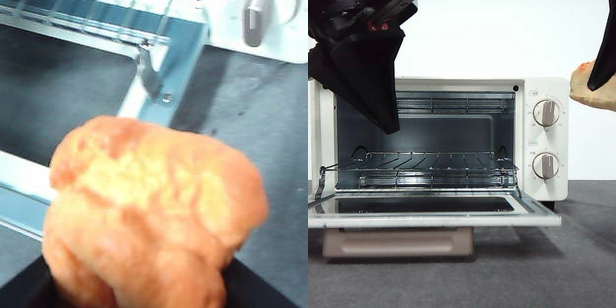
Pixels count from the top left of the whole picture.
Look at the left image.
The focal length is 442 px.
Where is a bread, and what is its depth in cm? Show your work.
Location: (150, 230)
Edge pixels: (58, 195), (233, 255)
Size in the image = sqrt((233 - 58)^2 + (255 - 195)^2) = 185 px
Physical size: about 4.3 cm
Depth = focal length * physical size / size in the image = 442 * 4.3 / 185 = 10.3 cm
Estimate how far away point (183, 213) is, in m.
0.099
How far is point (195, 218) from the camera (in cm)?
9.9
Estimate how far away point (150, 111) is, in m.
0.272
